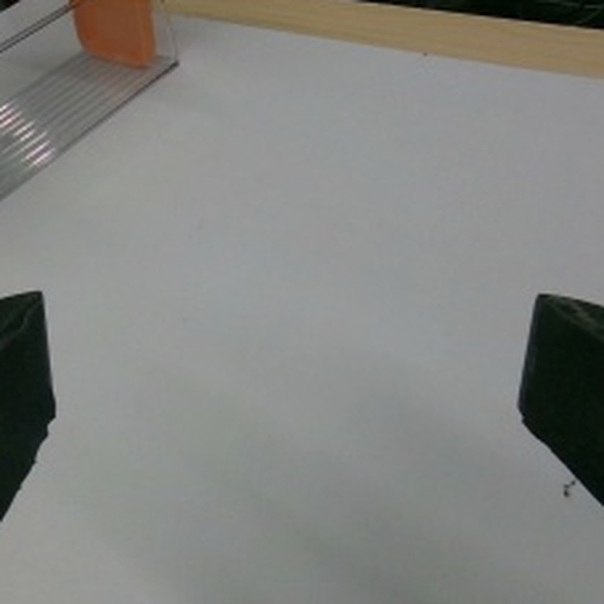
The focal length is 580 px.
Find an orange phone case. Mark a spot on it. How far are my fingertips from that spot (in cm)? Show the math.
Where the fingertips would meet: pixel (280, 318), depth ≈ 11.2 cm
Orange phone case: pixel (112, 14), depth ≈ 36.7 cm
Ahead = object depth - fingertip depth = 36.7 - 11.2 = 25.5 cm
Right of the fingertips ≈ -8.7 cm
Down from the fingertips ≈ -17.9 cm
Total distance = sqrt(ahead^2 + right^2 + down^2) = sqrt(25.5^2 + (-8.7)^2 + (-17.9)^2) = 32.3 cm
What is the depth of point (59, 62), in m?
0.437
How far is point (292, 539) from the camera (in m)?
0.182
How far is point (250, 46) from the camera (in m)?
0.405
